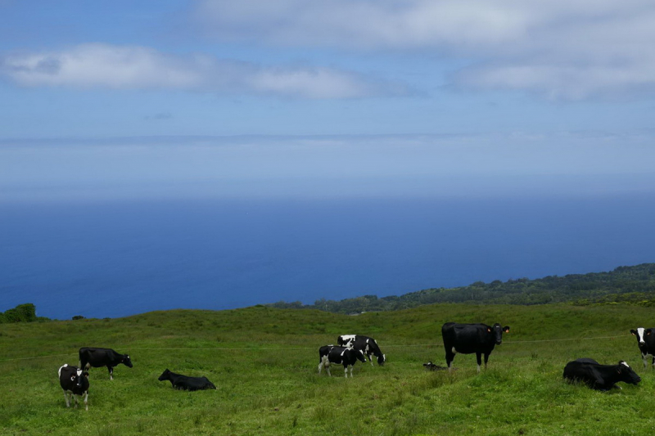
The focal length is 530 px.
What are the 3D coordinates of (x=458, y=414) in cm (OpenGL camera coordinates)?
(405, -606, -1623)

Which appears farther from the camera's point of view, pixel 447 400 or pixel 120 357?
pixel 120 357

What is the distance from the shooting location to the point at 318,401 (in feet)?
65.1

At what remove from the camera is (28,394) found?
947 inches

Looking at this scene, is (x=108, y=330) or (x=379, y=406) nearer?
(x=379, y=406)

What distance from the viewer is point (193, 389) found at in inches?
981

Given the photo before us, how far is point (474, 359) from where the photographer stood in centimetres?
3078

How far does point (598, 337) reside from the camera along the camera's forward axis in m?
37.7

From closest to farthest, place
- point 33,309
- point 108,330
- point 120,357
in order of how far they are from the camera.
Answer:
point 120,357 → point 108,330 → point 33,309

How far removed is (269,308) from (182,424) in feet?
166

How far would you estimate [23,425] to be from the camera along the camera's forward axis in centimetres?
1945

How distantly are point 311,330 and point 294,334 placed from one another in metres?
2.61

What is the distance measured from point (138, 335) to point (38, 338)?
10602 mm

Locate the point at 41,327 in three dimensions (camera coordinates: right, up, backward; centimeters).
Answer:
(-2915, -1118, -5362)

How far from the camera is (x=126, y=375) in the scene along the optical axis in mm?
27656

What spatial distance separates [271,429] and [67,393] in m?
11.1

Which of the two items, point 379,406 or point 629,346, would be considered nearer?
point 379,406

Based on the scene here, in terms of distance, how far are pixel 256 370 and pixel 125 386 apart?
7.09m

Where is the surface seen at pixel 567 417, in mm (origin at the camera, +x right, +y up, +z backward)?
(6831, -5679, -14961)

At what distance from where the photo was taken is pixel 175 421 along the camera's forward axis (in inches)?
737

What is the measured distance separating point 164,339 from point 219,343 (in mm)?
3932

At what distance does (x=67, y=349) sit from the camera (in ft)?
129

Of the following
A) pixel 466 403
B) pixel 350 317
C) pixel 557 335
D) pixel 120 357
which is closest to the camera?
pixel 466 403
